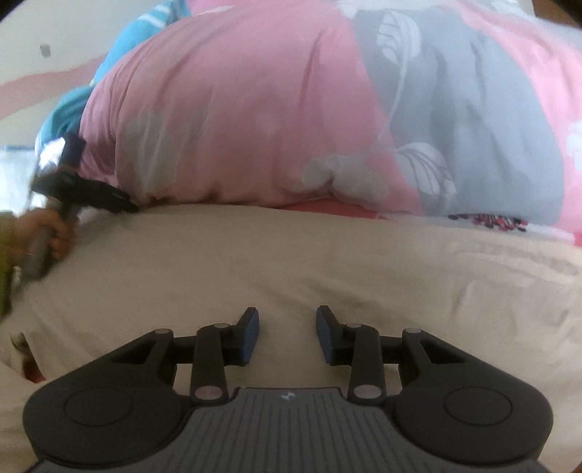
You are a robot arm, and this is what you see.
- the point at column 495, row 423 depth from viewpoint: 3.9 cm.
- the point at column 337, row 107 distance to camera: 19.4 cm.
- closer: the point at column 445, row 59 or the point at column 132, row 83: The point at column 445, row 59.
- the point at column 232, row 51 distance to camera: 18.8 cm.
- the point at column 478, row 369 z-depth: 6.1 cm.
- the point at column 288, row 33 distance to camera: 16.7 cm.
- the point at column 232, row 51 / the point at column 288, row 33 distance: 5.3 cm.
